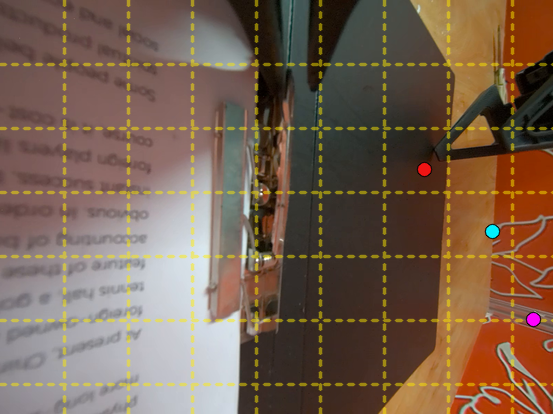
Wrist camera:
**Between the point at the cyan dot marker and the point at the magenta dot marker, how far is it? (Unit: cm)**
Straight line: 24.6 cm.

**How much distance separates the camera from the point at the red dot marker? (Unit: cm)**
Looks like 21.5 cm.

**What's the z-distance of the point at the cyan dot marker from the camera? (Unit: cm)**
Roughly 52.5 cm.

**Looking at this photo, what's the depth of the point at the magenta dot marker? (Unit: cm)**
About 53.0 cm.

